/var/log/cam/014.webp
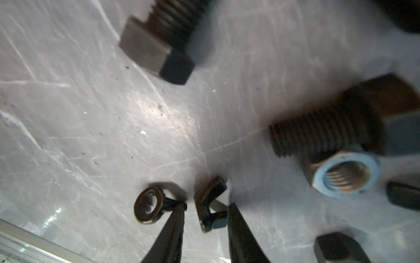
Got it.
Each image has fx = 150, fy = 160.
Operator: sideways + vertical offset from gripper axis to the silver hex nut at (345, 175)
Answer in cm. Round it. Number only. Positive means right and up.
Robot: [+6, +4]
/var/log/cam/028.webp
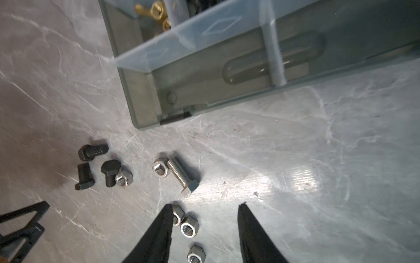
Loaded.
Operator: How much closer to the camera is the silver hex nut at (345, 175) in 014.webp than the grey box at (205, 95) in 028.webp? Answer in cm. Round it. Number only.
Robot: 11
